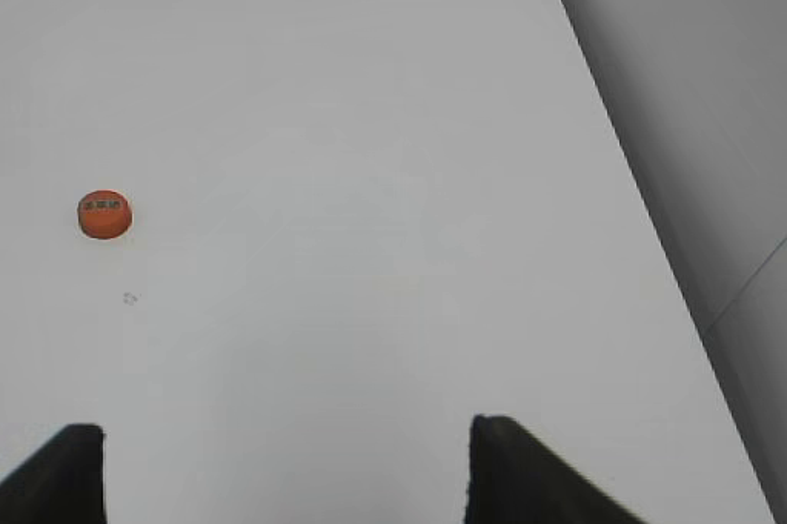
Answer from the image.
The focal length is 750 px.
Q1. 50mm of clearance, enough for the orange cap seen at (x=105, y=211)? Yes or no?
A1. yes

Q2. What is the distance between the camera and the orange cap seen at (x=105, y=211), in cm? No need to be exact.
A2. 42cm

